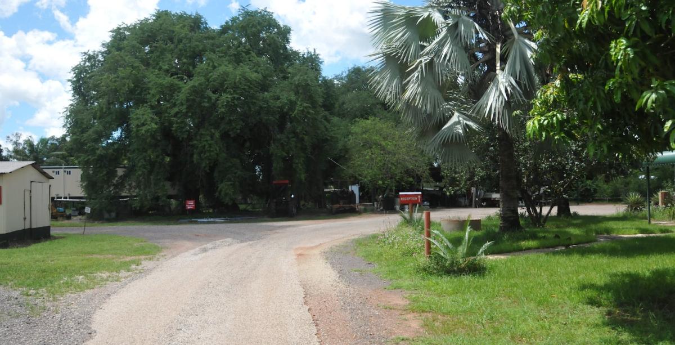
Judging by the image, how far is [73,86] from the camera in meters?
35.4

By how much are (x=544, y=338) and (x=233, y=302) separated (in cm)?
446

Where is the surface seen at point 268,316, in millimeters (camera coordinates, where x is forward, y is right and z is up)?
(6898, -938, -1945)

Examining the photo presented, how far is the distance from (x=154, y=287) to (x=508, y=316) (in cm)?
608

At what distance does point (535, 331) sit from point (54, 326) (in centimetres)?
594

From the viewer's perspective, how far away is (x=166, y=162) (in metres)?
30.4

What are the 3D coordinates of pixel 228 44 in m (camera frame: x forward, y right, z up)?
(34.19, -7.32, 8.55)

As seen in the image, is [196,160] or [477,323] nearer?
[477,323]

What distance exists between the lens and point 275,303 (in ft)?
25.3

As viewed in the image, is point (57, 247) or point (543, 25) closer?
point (543, 25)

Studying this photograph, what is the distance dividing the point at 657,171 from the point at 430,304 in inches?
1615

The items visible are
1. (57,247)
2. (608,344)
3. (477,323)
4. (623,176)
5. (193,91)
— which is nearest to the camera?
(608,344)

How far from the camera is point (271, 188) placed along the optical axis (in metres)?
34.8

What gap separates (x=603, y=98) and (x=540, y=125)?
27.8 inches

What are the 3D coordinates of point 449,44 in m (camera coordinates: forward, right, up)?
(11.90, 2.61, 2.97)

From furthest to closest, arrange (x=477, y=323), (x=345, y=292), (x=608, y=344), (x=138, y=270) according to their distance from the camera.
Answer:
(x=138, y=270)
(x=345, y=292)
(x=477, y=323)
(x=608, y=344)

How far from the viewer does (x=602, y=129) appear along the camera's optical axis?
5.44 metres

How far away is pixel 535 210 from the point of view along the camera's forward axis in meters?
17.3

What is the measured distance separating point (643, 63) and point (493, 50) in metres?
9.11

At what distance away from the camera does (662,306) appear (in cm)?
661

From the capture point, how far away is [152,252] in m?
14.7

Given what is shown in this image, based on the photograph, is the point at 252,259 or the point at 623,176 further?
the point at 623,176

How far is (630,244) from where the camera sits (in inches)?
469
